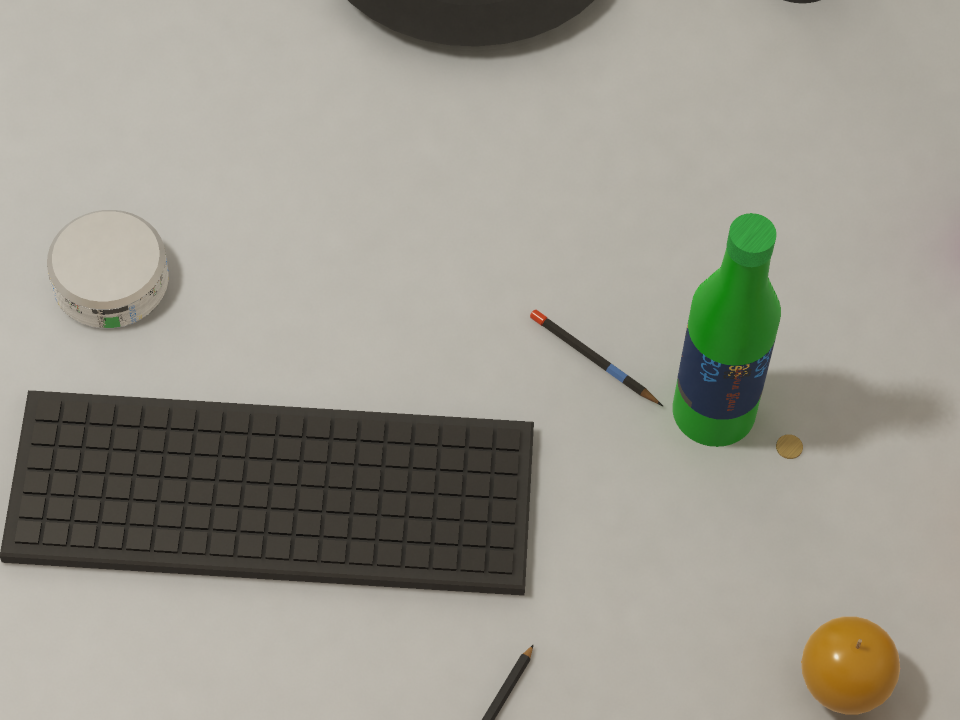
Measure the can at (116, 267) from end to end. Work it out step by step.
Actual size: about 8.4 cm
Opposite edges: (50, 278), (166, 259)
Apparent size = sqrt((166 - 50)^2 + (278 - 259)^2) = 118 px
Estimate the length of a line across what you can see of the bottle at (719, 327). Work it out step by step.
Actual size: about 5.8 cm
Opposite edges: (688, 321), (775, 338)
Apparent size = sqrt((775 - 688)^2 + (338 - 321)^2) = 89 px
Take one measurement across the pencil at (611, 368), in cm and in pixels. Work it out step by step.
Actual size: about 11.9 cm
Opposite edges: (531, 312), (662, 405)
Apparent size = sqrt((662 - 531)^2 + (405 - 312)^2) = 161 px
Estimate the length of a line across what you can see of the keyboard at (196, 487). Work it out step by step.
Actual size: about 35.7 cm
Opposite edges: (13, 476), (528, 508)
Apparent size = sqrt((528 - 13)^2 + (508 - 476)^2) = 516 px
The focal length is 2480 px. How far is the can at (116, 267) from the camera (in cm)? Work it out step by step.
Distance from the camera = focal length * actual size / apparent size = 2480 * 8.4 / 118 = 176.5 cm
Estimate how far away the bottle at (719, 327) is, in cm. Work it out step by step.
Distance from the camera = focal length * actual size / apparent size = 2480 * 5.8 / 89 = 161.6 cm
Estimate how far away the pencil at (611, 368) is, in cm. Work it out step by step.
Distance from the camera = focal length * actual size / apparent size = 2480 * 11.9 / 161 = 183.3 cm
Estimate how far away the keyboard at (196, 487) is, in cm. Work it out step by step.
Distance from the camera = focal length * actual size / apparent size = 2480 * 35.7 / 516 = 171.6 cm
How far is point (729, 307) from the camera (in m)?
1.615
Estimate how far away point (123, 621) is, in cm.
167.5
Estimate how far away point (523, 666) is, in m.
1.659
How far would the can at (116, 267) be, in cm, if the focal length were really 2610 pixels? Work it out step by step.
Distance from the camera = focal length * actual size / apparent size = 2610 * 8.4 / 118 = 185.8 cm
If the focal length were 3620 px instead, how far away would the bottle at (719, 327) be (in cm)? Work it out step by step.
Distance from the camera = focal length * actual size / apparent size = 3620 * 5.8 / 89 = 235.9 cm
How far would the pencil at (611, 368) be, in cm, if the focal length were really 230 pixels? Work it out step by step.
Distance from the camera = focal length * actual size / apparent size = 230 * 11.9 / 161 = 17.0 cm
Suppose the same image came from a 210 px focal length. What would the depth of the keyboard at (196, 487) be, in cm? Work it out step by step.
Distance from the camera = focal length * actual size / apparent size = 210 * 35.7 / 516 = 14.5 cm
